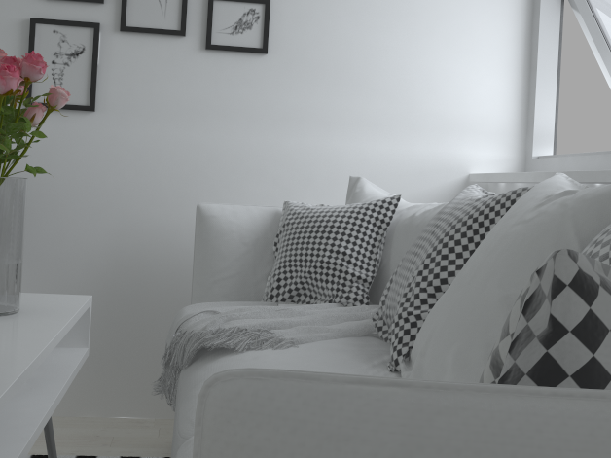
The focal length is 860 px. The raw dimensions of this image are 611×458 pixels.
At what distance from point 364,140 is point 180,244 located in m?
0.75

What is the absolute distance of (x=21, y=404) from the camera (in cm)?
173

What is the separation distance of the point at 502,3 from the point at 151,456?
198cm

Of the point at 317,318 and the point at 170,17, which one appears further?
the point at 170,17

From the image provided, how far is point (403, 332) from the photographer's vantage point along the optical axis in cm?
189

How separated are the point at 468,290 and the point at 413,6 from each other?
1.77m

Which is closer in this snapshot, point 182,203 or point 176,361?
point 176,361

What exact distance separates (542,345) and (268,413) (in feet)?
0.50

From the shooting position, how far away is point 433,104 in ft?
10.2

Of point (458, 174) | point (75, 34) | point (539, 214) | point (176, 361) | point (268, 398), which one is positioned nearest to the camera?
point (268, 398)

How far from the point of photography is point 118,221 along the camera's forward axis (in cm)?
300

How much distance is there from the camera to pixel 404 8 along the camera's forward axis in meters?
3.08

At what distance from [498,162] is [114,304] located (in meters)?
1.47

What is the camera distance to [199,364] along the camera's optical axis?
205 cm

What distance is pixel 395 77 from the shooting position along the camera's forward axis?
3095 mm

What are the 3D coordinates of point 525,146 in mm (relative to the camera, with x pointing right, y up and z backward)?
(813, 305, -3170)

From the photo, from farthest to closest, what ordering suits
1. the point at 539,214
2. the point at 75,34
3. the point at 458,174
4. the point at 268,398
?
the point at 458,174 > the point at 75,34 > the point at 539,214 > the point at 268,398

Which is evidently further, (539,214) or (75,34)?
(75,34)

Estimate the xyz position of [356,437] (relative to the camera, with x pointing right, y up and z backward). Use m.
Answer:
(0.02, -0.07, -0.31)

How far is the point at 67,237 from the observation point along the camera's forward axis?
2983 millimetres

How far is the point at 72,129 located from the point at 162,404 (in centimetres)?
100

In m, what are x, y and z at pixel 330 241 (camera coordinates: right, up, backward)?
(0.07, -0.04, -2.54)

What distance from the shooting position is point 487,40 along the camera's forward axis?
10.3ft
